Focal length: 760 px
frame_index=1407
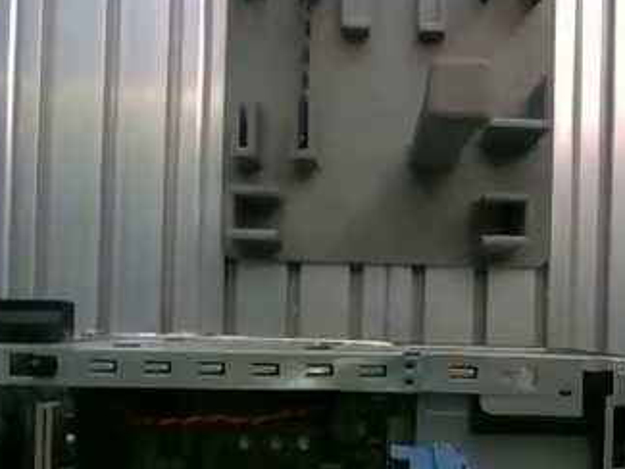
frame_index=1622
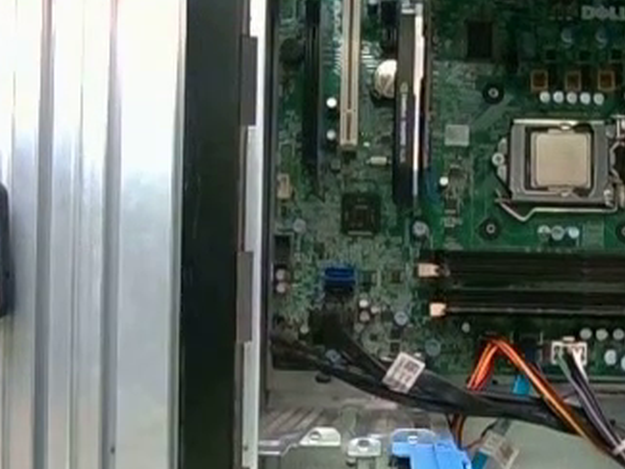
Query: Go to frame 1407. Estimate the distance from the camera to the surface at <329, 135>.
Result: Roughly 48.5 centimetres.
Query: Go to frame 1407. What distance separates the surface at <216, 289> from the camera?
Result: Roughly 48.5 centimetres.
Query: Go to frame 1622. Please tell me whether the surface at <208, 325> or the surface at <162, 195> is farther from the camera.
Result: The surface at <162, 195>.
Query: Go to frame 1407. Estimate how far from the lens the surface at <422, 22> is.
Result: Roughly 48.1 centimetres.
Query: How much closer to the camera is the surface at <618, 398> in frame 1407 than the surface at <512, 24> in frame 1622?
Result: 12.0 centimetres.
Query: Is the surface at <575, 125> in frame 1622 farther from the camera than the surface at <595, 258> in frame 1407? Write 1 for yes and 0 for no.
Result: 0
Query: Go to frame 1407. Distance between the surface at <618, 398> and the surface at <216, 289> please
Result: Roughly 26.3 centimetres.
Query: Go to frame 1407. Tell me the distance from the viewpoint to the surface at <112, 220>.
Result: Roughly 49.7 centimetres.
